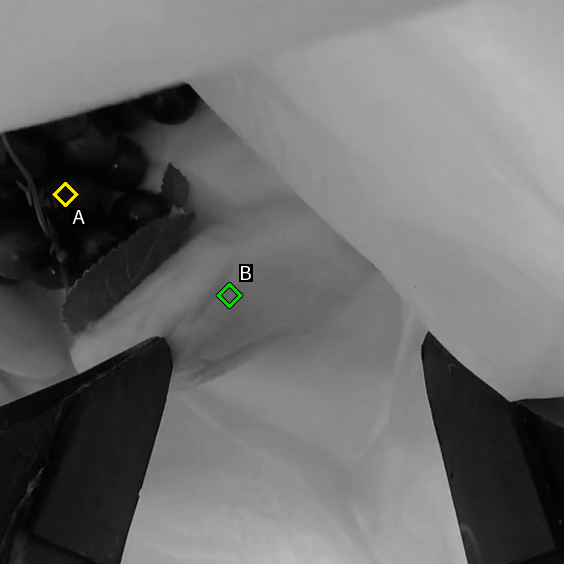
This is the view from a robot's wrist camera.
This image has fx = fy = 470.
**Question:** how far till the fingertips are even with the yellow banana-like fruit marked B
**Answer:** 13 mm

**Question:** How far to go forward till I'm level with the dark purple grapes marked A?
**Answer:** 45 mm

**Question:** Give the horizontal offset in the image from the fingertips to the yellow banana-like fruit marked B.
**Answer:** left 21 mm

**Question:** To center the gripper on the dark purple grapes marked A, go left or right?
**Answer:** left

